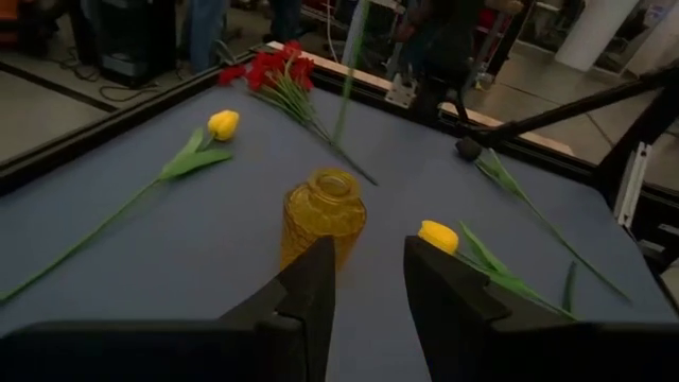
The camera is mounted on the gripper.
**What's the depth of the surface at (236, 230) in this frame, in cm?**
36.1 centimetres

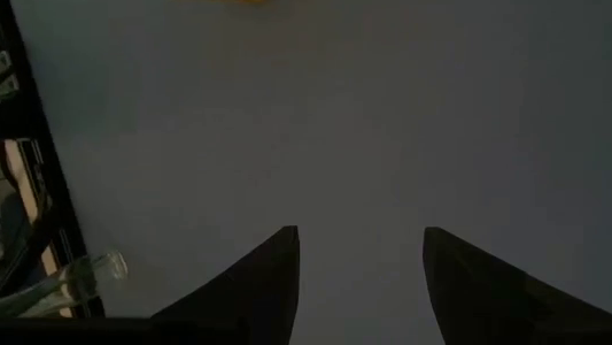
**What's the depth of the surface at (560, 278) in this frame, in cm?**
20.5 centimetres

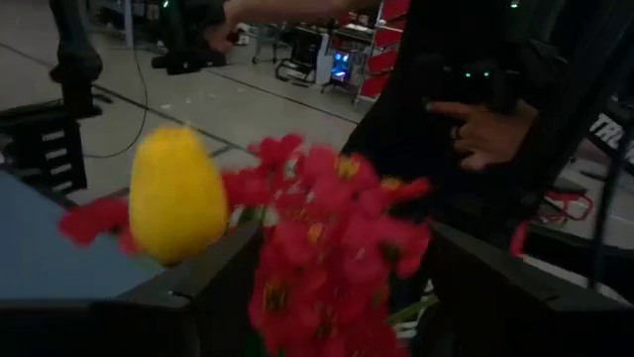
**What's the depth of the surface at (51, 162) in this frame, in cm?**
76.2 centimetres

